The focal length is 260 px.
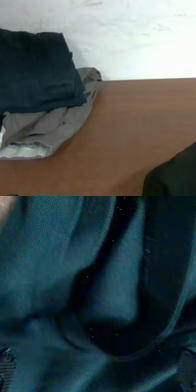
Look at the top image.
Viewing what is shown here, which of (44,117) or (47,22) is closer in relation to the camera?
(44,117)

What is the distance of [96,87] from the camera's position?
1.828 feet

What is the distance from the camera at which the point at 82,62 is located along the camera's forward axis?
2.021ft

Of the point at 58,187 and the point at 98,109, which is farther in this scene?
the point at 98,109

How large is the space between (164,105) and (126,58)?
0.158 metres

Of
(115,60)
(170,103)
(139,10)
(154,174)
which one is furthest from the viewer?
(115,60)

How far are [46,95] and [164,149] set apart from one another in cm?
20.3

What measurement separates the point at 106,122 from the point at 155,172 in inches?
6.54

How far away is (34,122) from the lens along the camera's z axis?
1.404 feet

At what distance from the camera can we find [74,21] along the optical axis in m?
0.578

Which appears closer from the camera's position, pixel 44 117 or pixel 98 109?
pixel 44 117

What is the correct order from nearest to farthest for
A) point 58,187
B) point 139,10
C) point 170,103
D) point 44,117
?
point 58,187 < point 44,117 < point 170,103 < point 139,10

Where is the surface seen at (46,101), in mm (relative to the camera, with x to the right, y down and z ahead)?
(-78, 6, 439)

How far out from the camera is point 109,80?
62.5 cm

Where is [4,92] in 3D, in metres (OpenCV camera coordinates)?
(-0.139, -0.007, 0.438)

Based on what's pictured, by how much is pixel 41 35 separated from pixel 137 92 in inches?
8.93

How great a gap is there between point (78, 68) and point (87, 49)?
0.159 feet

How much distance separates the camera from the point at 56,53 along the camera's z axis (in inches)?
21.14

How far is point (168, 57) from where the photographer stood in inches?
23.29

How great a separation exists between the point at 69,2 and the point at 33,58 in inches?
5.47

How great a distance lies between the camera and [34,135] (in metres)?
0.412

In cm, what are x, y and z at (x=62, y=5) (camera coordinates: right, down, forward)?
(-6.7, -18.6, 56.7)

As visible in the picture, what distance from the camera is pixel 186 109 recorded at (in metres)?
0.475
